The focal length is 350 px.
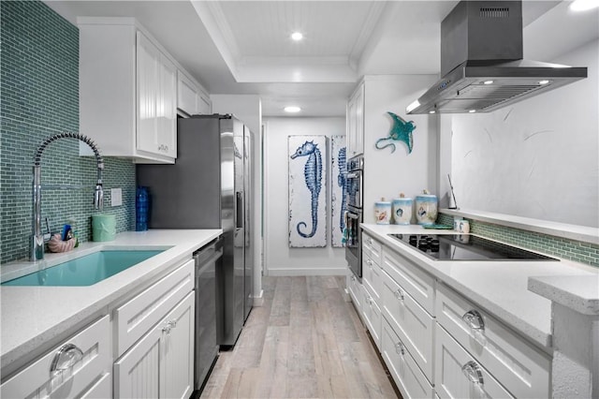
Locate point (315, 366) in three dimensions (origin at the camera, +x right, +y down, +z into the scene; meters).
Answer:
(0.11, 1.16, 2.43)

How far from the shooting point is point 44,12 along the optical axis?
5.68ft

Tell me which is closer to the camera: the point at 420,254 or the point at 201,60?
the point at 420,254

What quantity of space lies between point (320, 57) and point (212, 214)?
1823 millimetres

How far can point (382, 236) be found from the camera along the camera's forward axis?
239cm

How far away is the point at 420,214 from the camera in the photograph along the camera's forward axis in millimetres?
3049

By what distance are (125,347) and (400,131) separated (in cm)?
270

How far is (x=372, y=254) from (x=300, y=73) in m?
1.80

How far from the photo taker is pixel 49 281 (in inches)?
52.7

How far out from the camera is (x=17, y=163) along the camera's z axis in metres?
1.56

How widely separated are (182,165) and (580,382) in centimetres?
245

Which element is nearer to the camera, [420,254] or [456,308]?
[456,308]

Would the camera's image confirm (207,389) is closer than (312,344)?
Yes

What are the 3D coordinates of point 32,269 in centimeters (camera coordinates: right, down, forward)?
(-110, 29, 144)

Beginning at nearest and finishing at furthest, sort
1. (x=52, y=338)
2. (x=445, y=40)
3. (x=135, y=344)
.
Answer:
(x=52, y=338)
(x=135, y=344)
(x=445, y=40)

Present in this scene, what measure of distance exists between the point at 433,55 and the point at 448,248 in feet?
5.25

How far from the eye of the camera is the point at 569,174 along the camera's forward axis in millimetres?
3037

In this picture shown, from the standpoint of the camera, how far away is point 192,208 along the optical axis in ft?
8.40

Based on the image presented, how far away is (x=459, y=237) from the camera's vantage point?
91.1 inches

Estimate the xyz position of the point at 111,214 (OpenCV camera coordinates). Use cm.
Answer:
(-117, 10, 219)

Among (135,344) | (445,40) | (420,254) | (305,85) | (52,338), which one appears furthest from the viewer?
(305,85)

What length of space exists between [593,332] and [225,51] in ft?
9.26

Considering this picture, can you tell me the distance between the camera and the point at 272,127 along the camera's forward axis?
4.98 meters
